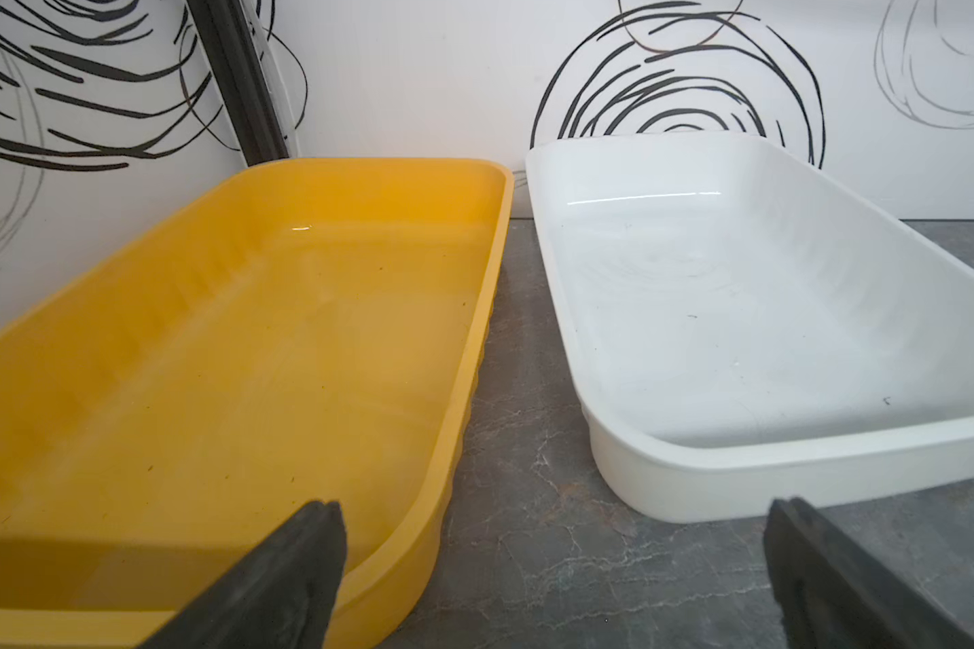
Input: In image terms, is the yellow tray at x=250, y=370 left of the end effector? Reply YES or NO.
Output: YES
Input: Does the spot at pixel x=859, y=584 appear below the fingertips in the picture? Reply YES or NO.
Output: YES
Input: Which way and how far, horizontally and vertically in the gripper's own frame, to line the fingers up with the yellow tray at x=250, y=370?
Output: left 202 millimeters; down 113 millimeters
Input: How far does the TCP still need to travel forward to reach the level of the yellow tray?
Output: 181 millimeters
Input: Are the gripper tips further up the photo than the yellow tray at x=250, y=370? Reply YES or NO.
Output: NO
